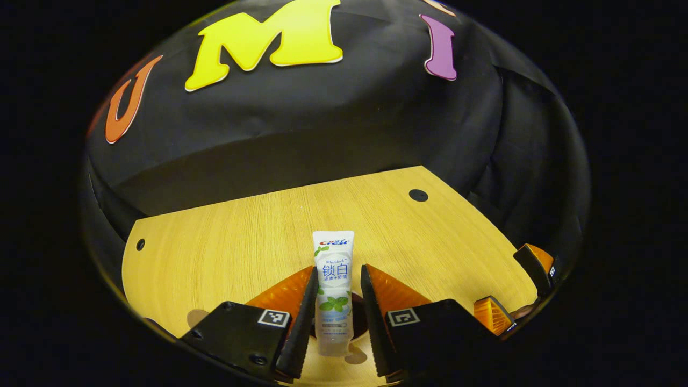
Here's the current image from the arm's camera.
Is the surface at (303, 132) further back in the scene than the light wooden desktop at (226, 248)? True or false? True.
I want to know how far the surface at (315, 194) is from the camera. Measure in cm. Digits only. 41.1
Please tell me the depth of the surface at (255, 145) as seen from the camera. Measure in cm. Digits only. 31.9
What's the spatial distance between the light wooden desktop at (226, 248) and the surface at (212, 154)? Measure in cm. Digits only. 22.6
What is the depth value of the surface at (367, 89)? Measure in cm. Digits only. 31.4
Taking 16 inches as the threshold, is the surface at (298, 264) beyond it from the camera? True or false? False.
